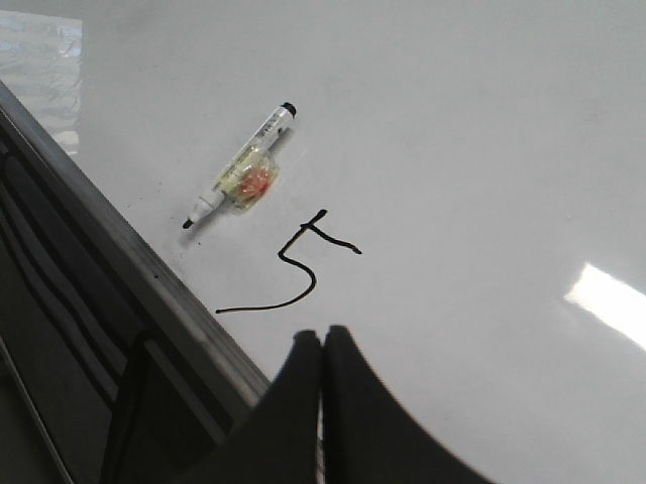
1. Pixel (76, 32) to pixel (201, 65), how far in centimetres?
21.6 cm.
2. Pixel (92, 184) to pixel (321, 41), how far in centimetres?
25.0 cm.
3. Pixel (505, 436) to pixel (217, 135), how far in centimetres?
32.9 cm.
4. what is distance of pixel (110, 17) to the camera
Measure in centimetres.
59.7 cm.
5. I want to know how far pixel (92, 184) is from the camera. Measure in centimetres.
45.8 cm.
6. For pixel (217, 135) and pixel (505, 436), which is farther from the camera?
Pixel (217, 135).
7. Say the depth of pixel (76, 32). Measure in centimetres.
60.4 cm.
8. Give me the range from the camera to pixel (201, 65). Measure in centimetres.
50.3 cm.
